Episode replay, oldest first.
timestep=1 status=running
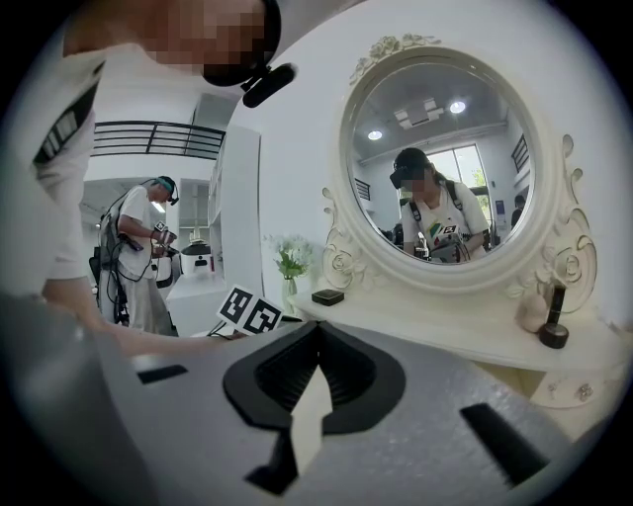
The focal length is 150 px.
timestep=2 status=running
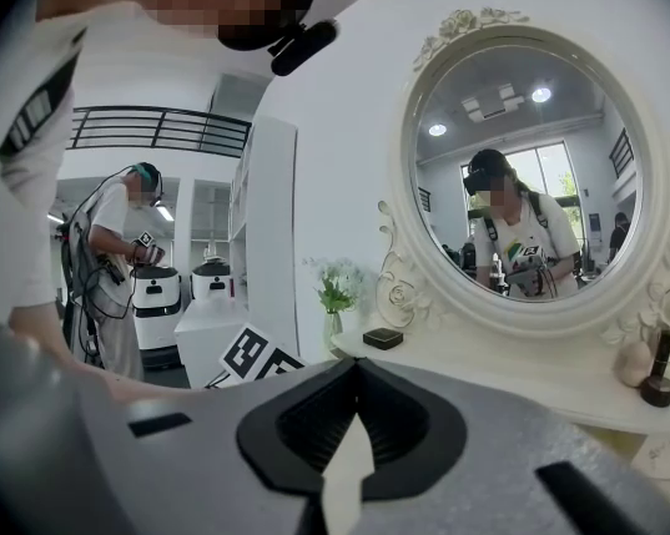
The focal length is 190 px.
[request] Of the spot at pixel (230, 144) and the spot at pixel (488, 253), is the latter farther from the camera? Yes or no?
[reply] No
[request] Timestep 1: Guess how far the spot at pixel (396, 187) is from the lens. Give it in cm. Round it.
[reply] 32
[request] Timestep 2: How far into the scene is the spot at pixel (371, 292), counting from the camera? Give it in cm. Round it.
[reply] 50
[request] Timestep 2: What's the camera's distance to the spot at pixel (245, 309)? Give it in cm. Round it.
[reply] 113
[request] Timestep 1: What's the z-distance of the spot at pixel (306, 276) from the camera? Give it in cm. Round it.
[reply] 63
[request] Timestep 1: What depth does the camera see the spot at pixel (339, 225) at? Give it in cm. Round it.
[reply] 42
